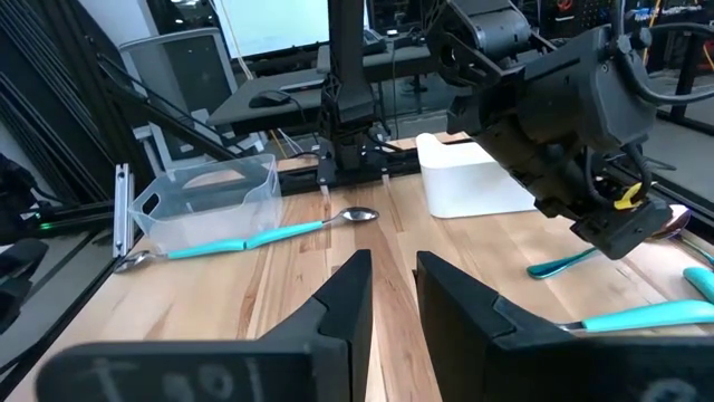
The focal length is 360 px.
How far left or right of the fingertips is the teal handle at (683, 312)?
255mm to the right
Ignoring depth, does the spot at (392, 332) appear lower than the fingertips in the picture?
yes
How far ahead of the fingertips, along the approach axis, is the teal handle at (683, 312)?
approximately 151mm
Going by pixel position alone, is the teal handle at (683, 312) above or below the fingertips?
below
